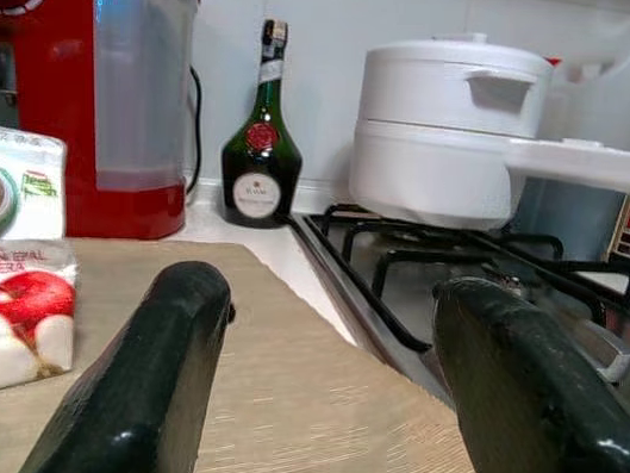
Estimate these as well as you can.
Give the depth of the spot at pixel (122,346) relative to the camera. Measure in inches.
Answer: 2.6 in.
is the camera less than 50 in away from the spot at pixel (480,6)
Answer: Yes.
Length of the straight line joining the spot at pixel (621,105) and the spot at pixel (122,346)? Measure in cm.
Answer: 66.3 cm.
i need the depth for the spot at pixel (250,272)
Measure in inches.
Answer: 16.8 in.
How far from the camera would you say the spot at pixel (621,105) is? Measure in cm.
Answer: 58.2 cm.
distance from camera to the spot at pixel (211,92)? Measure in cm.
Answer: 65.1 cm.
